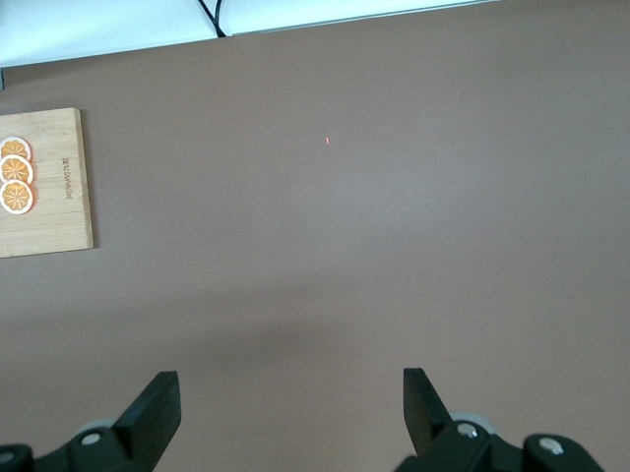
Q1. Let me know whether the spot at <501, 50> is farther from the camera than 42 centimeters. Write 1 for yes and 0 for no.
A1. 1

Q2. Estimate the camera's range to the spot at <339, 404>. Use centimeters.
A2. 63.4 centimeters

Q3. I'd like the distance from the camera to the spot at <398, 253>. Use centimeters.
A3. 62.5 centimeters

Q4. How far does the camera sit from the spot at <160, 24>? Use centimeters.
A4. 63.8 centimeters

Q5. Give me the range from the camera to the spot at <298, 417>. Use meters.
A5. 0.638 meters

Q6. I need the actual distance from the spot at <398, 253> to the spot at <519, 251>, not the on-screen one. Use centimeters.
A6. 19.6 centimeters

